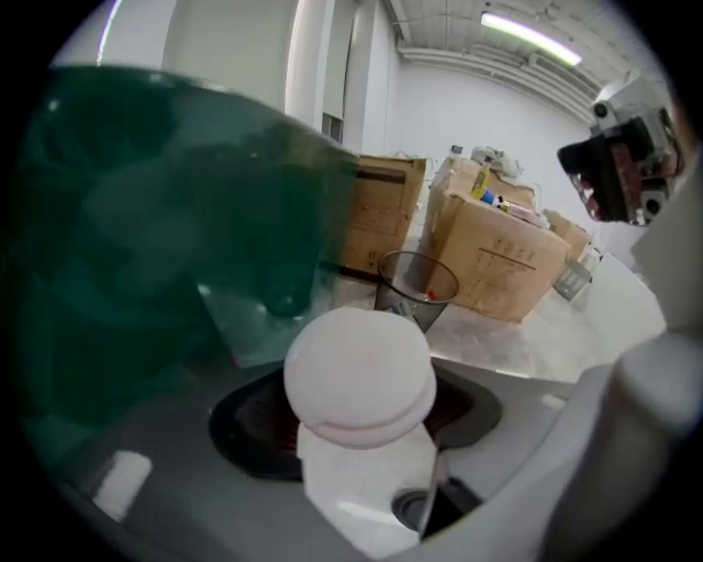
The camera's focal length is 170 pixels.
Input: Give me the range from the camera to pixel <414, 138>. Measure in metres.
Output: Approximately 2.02 m
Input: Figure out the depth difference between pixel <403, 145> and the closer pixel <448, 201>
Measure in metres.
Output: Approximately 1.54 m
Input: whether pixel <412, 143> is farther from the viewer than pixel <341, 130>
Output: Yes
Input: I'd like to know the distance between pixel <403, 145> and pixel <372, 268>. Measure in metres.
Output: Approximately 2.61 m
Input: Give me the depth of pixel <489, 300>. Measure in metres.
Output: Approximately 0.60 m
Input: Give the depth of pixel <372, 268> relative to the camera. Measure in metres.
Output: Approximately 0.71 m
